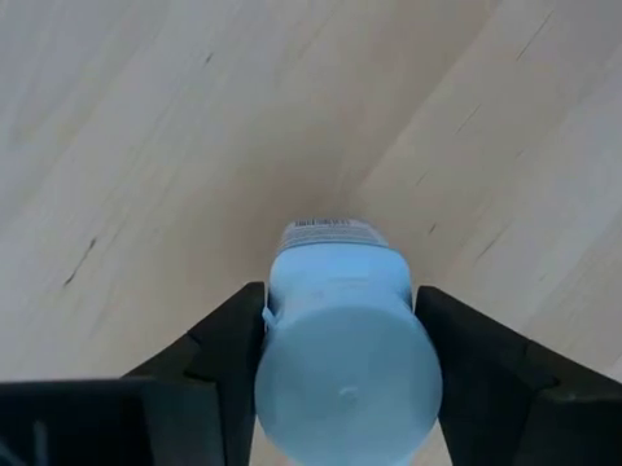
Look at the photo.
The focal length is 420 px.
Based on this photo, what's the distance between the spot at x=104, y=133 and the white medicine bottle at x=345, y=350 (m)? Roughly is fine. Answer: About 0.12 metres
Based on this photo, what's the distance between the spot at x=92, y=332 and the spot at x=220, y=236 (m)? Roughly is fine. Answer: About 0.06 metres
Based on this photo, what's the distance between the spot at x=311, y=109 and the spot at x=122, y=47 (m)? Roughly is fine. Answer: About 0.07 metres
